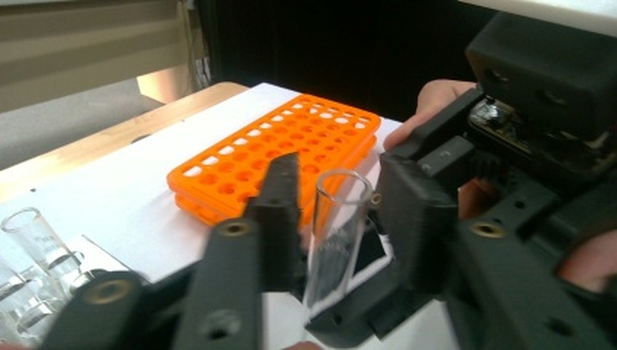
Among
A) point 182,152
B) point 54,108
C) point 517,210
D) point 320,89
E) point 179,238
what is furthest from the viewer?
point 54,108

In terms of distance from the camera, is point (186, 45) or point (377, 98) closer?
point (377, 98)

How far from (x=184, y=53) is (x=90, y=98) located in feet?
2.81

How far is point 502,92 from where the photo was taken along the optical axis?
0.12 meters

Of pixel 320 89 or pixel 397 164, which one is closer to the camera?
pixel 397 164

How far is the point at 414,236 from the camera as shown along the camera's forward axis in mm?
80

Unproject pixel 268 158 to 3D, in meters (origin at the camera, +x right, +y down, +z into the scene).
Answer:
(-0.041, -0.017, 0.326)

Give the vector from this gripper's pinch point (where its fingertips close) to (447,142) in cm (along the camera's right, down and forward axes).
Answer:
(4.5, -1.5, 1.2)

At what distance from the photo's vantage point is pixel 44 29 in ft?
3.91

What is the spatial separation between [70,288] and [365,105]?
3.719 feet

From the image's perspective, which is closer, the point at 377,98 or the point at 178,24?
the point at 377,98

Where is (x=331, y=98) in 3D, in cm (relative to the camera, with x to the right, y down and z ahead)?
(9.2, -30.9, 127.8)

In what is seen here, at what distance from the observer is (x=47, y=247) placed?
0.16 metres

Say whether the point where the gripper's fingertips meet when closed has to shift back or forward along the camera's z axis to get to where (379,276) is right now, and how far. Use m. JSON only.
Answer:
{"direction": "back", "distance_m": 0.022}

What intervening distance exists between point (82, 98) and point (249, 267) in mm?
2532

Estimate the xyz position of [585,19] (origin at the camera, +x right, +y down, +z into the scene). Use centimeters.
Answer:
(7.6, -4.3, 8.6)

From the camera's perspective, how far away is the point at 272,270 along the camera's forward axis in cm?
8.6

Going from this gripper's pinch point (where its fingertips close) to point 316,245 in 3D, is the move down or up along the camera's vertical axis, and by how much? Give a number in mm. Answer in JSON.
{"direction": "down", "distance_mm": 24}

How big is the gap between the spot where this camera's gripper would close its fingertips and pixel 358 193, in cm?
0.9

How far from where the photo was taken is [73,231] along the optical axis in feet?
0.95

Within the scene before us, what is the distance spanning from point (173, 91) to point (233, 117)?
162.8cm

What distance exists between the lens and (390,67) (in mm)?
1079

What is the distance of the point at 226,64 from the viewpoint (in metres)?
1.41

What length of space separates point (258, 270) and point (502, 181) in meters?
0.09

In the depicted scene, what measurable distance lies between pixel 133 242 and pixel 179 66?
1695mm

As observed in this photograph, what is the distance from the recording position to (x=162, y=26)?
5.085 ft

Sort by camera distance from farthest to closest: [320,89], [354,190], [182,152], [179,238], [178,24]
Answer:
1. [178,24]
2. [320,89]
3. [182,152]
4. [179,238]
5. [354,190]
